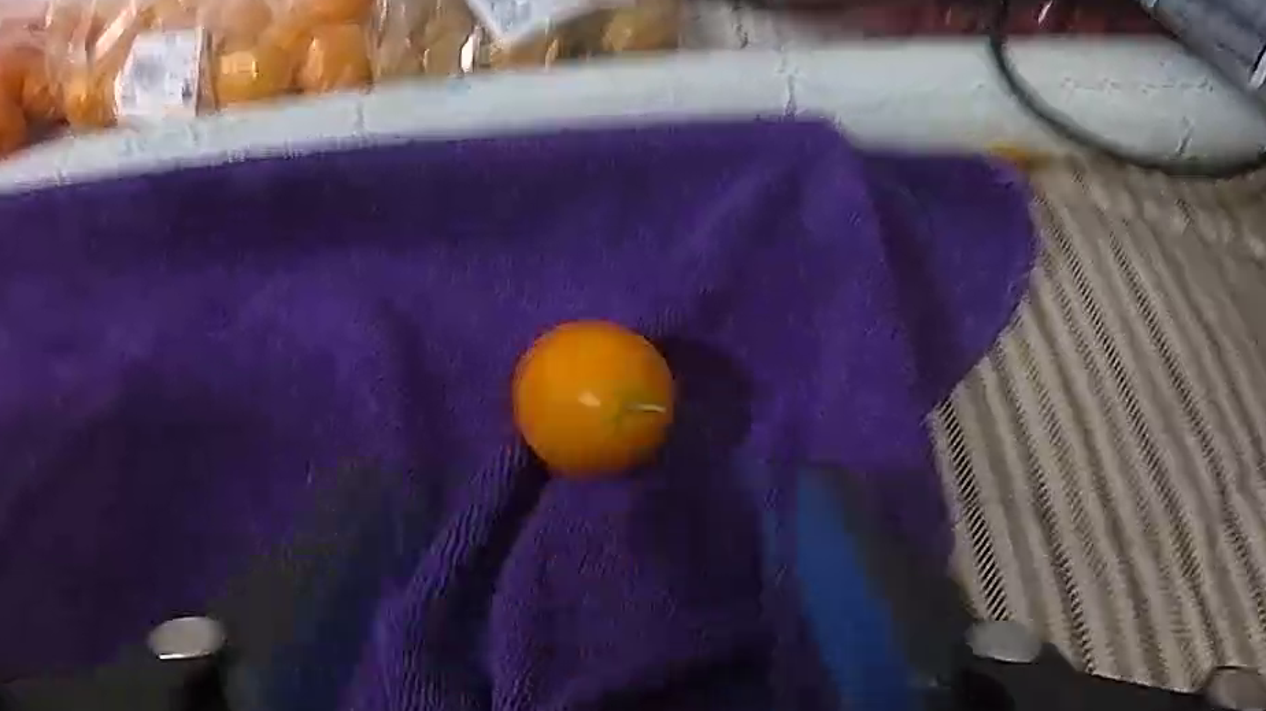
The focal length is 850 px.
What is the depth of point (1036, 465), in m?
0.17
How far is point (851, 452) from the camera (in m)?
0.14
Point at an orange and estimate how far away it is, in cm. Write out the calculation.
Position in the image: (589, 393)
Edges: (513, 398), (674, 398)
Span in the image = 674 - 513 = 161 px
Physical span ~ 3.2 cm
Depth = focal length * physical span / span in the image = 850 * 3.2 / 161 = 16.9 cm
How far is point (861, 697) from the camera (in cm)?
7.8
